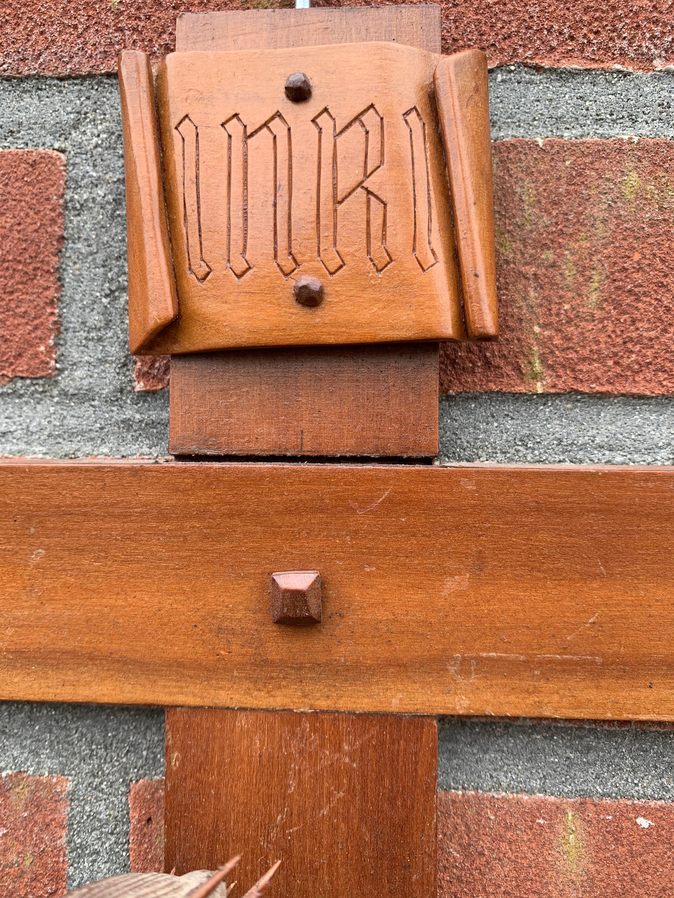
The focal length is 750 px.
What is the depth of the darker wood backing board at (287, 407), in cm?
13.9
